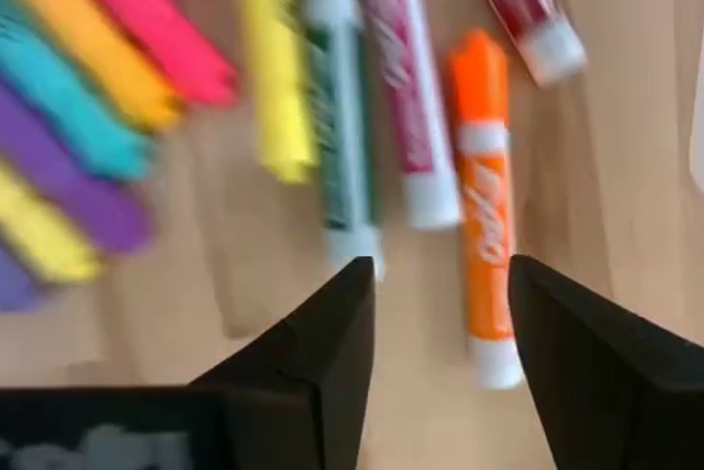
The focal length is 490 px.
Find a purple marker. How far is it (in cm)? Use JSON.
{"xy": [93, 200], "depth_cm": 14.9}
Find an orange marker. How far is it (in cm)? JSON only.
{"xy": [479, 62], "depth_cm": 15.5}
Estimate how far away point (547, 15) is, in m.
0.158
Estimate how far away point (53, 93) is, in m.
0.142
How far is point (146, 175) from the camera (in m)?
0.162
